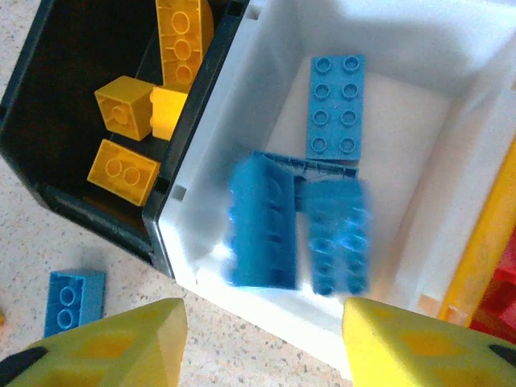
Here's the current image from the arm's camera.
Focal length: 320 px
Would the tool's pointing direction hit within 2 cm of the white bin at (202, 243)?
no
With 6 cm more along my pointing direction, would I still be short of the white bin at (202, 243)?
yes
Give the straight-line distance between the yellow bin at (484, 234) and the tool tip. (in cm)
8.5 cm
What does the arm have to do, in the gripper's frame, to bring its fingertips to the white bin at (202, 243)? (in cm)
left: 3.3 cm, then down: 2.8 cm, then forward: 7.8 cm
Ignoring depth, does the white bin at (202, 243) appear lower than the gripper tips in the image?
no
